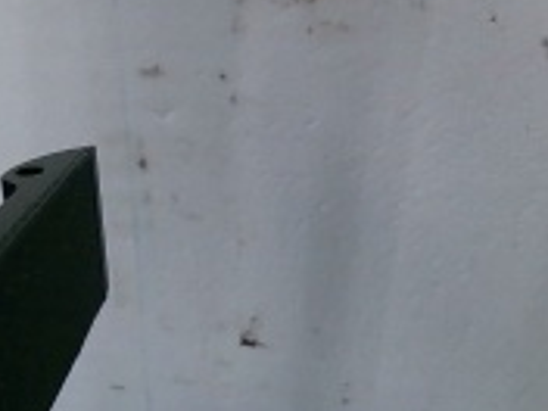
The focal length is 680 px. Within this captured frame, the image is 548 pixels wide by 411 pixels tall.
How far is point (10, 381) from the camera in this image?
3.00 inches

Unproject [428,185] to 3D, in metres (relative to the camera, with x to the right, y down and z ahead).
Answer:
(0.050, -0.007, 0.218)

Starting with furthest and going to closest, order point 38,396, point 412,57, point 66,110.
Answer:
point 66,110, point 412,57, point 38,396

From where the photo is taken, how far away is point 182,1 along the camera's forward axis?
0.675 ft

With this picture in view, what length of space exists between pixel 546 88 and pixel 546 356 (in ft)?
0.314

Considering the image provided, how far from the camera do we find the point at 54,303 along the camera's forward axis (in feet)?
0.288

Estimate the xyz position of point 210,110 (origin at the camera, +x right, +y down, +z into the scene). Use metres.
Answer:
(-0.020, -0.031, 0.217)

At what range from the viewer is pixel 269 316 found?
0.796 feet

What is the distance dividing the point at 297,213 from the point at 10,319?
0.509 ft

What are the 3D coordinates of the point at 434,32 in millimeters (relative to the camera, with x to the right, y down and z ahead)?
(48, -52, 200)

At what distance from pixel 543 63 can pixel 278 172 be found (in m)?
0.088

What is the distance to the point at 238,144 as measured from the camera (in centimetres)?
22.0

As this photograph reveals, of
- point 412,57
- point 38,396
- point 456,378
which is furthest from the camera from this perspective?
point 456,378

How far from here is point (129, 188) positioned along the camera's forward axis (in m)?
0.231

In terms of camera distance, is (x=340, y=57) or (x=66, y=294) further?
(x=340, y=57)

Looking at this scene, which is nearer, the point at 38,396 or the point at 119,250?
the point at 38,396

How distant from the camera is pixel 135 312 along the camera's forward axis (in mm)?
249

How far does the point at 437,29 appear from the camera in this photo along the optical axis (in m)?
0.200

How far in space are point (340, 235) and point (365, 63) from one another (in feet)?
0.191

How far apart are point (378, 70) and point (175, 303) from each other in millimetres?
109

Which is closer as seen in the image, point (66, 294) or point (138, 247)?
point (66, 294)

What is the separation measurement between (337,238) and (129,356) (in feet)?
0.303

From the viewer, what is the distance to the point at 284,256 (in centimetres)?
23.3
